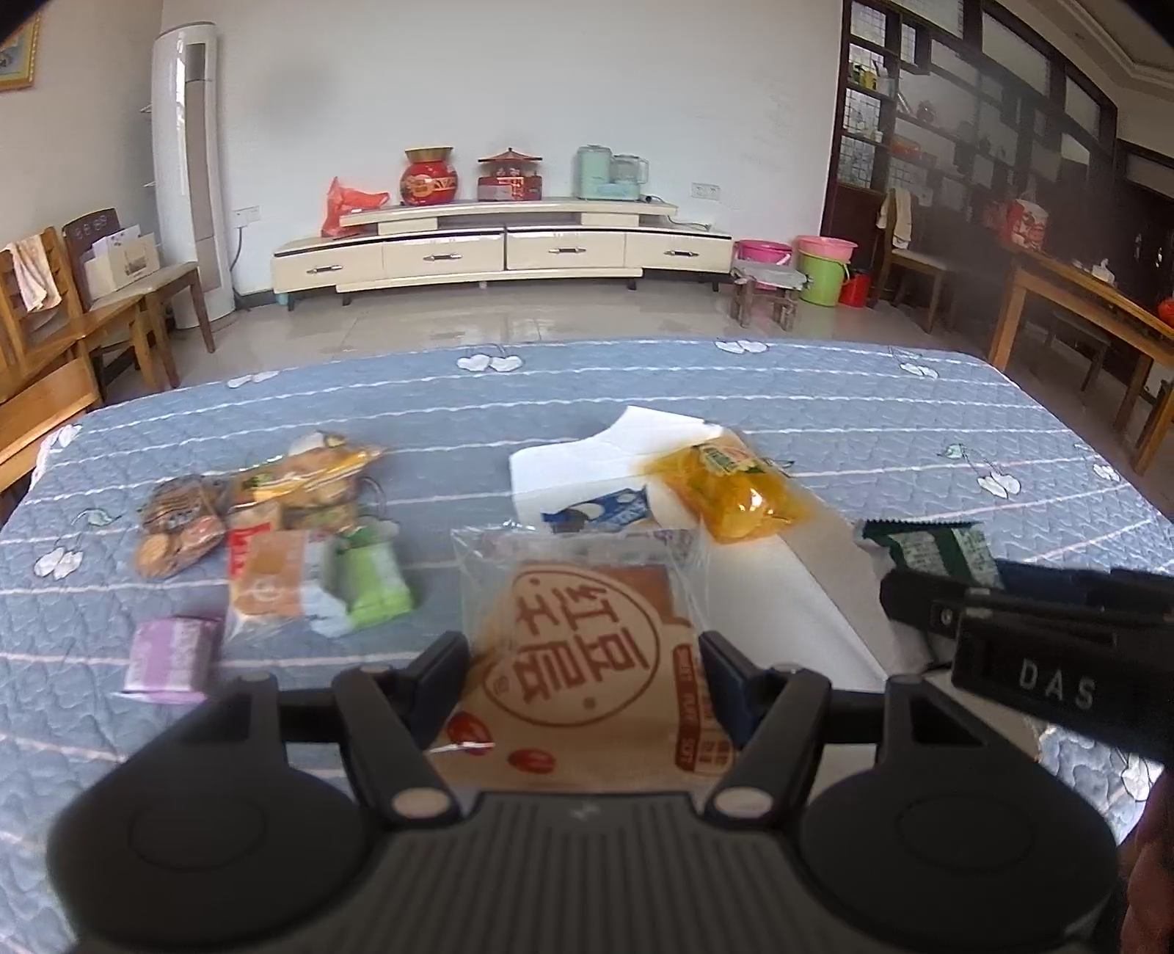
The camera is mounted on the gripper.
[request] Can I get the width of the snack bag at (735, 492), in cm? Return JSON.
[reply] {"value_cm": 5.5}
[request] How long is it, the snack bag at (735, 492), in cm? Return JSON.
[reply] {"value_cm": 7.9}
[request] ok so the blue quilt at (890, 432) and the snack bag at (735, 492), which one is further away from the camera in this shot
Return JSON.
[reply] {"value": "blue quilt"}
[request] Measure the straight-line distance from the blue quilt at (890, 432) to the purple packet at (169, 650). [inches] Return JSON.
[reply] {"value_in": 24.1}
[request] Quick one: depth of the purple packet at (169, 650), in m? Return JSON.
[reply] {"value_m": 0.224}
